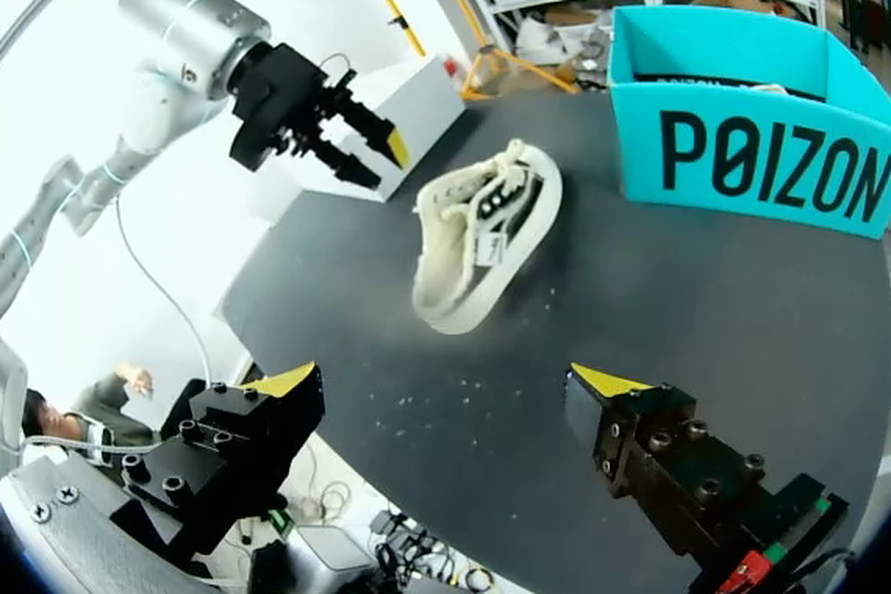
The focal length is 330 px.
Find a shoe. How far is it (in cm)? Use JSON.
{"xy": [491, 211], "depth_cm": 32.9}
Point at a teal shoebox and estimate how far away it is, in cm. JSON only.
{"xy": [713, 164], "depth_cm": 23.9}
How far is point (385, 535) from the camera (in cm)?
72.9
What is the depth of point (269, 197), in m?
1.520
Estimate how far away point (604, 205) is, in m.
0.362
